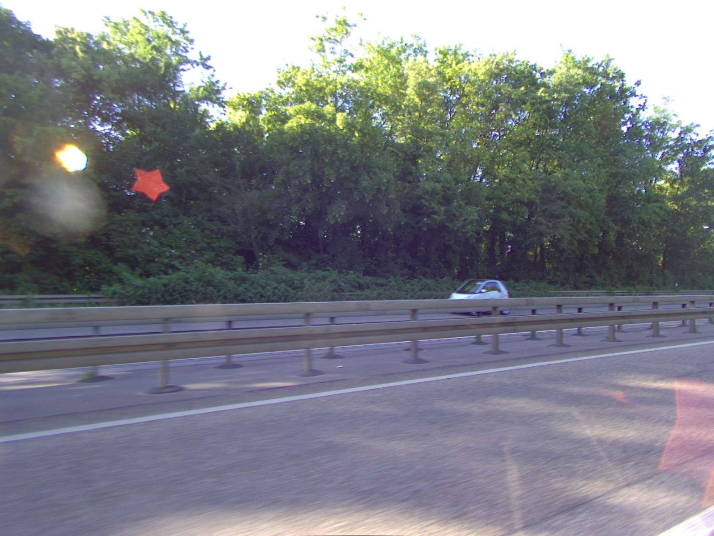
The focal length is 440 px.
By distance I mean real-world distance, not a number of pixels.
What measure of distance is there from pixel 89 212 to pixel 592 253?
125ft

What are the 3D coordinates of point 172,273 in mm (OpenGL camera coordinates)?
(-7459, -199, -17849)

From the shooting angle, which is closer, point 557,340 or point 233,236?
point 557,340

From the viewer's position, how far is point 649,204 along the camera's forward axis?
34.5 metres

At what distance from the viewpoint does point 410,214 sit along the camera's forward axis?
2749 centimetres

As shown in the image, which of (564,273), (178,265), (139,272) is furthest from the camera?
(564,273)

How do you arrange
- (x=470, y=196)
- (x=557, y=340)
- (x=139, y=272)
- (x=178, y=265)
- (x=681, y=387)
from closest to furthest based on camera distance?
1. (x=681, y=387)
2. (x=557, y=340)
3. (x=139, y=272)
4. (x=178, y=265)
5. (x=470, y=196)

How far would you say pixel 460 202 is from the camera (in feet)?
89.7

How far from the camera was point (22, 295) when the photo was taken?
15896mm

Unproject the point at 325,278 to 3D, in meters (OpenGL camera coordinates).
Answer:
(-1.52, -0.51, -21.79)

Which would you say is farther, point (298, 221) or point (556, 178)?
point (556, 178)

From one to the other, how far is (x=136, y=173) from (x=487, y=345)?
20.4 meters

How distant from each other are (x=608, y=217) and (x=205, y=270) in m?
34.3

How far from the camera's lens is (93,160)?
22.1 m

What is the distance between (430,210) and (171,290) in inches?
612

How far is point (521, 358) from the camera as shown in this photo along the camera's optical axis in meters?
7.24

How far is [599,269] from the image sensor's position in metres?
38.5

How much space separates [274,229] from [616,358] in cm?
1835

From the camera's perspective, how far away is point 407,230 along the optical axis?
27.1 meters

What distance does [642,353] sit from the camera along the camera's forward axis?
8022mm

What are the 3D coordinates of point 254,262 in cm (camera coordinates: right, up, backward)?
(-567, 30, -2442)

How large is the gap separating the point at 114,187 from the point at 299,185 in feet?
30.6
